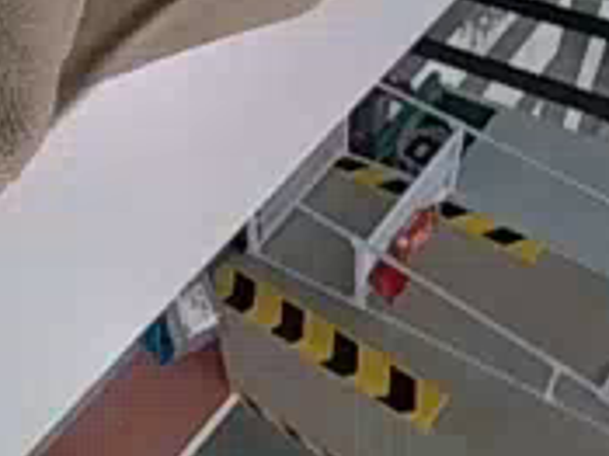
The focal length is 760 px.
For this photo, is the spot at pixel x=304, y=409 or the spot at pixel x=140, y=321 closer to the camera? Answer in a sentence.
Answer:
Of the spot at pixel x=304, y=409 and the spot at pixel x=140, y=321, the shallower in depth is the spot at pixel x=140, y=321.
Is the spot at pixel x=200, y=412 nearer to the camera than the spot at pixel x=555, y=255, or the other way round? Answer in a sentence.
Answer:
From the camera's viewpoint, the closer of the spot at pixel x=555, y=255 and the spot at pixel x=200, y=412 is the spot at pixel x=555, y=255.
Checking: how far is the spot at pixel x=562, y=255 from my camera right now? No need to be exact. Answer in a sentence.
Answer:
The estimated depth of the spot at pixel x=562, y=255 from the camera is 2.5m.
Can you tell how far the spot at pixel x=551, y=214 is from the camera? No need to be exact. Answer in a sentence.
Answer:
The estimated depth of the spot at pixel x=551, y=214 from the camera is 2.6m.
